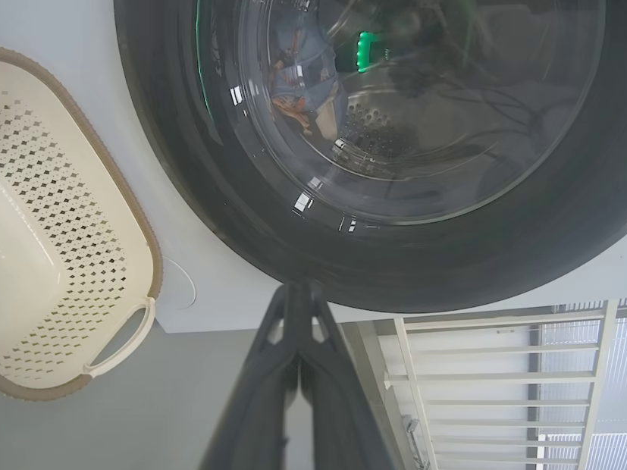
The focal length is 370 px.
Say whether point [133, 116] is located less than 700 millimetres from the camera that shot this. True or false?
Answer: true
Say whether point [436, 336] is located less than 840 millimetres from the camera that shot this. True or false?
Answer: false
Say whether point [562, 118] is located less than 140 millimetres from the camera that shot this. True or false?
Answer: false
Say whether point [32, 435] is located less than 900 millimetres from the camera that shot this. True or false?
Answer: true
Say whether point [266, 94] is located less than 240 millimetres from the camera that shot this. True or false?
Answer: false
